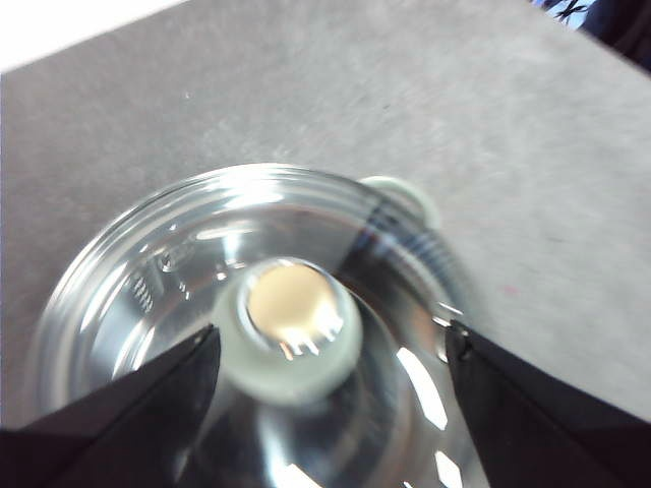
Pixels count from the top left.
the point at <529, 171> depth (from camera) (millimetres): 535
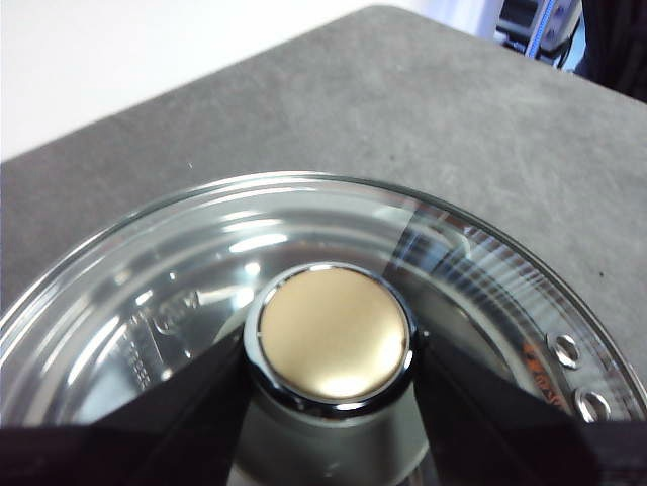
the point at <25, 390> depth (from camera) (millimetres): 153
